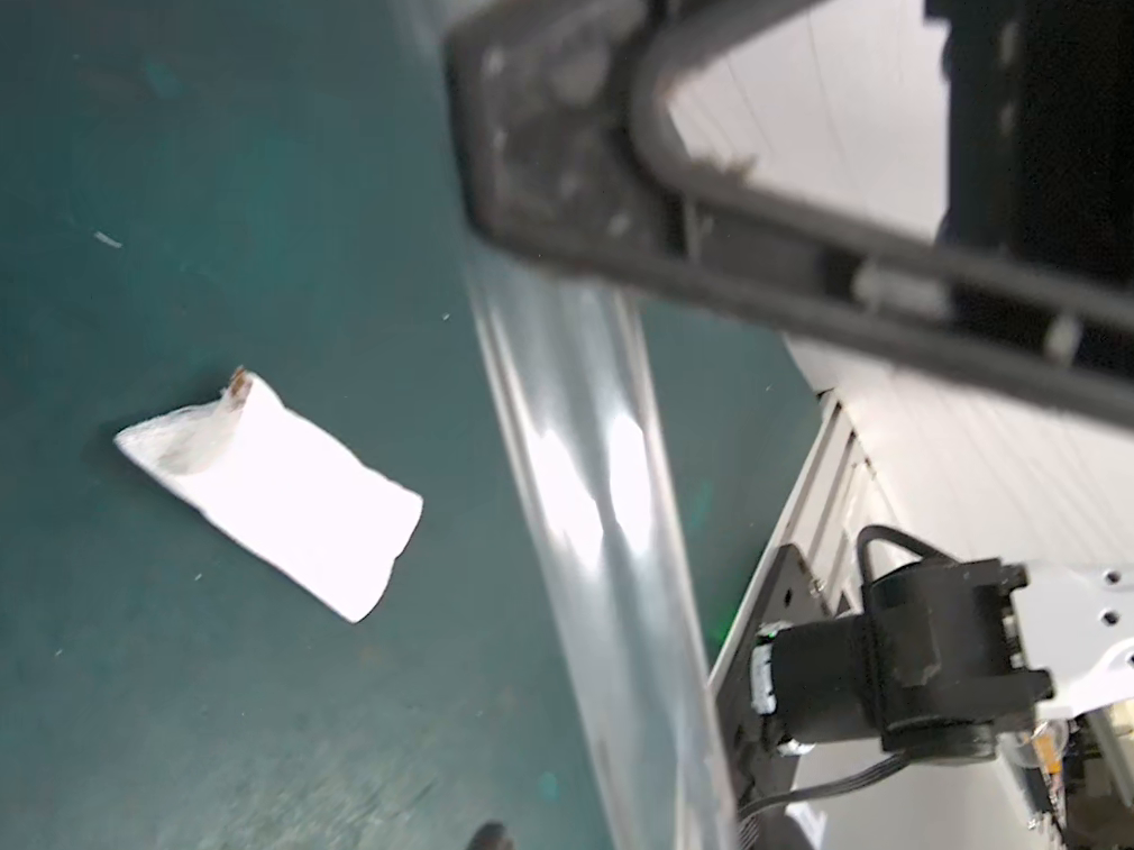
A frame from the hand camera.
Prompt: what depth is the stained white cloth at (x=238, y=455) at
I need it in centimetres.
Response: The camera is separated from the stained white cloth at (x=238, y=455) by 22.9 cm.

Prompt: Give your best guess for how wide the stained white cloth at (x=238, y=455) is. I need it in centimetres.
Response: A grasp on the stained white cloth at (x=238, y=455) requires a jaw opening of about 4.2 cm.

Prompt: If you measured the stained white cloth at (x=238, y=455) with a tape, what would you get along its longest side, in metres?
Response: The maximum extent of the stained white cloth at (x=238, y=455) is roughly 0.081 m.

